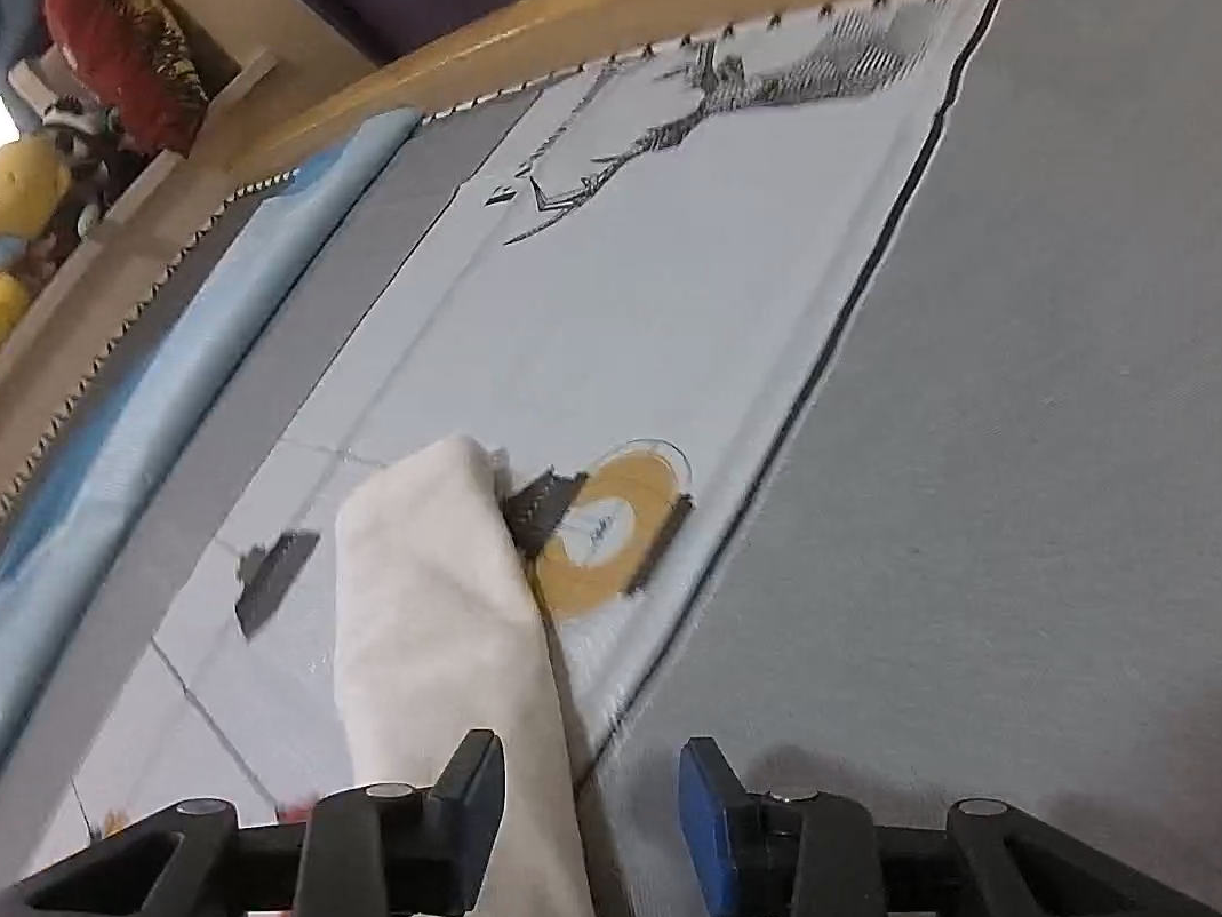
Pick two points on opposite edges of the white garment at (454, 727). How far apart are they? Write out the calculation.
Real size ≈ 5.3 cm
Opposite edges: (348, 750), (559, 705)
Size in pixels = √((559 - 348)² + (750 - 705)²) = 216 px
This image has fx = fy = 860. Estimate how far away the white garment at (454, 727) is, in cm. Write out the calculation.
Distance from the camera = focal length × real size / size in pixels = 860 × 5.3 / 216 = 21.1 cm
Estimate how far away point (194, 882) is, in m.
0.072
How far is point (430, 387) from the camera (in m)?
0.371
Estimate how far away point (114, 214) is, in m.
1.028
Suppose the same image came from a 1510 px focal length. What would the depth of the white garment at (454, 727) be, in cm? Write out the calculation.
Distance from the camera = focal length × real size / size in pixels = 1510 × 5.3 / 216 = 37.1 cm
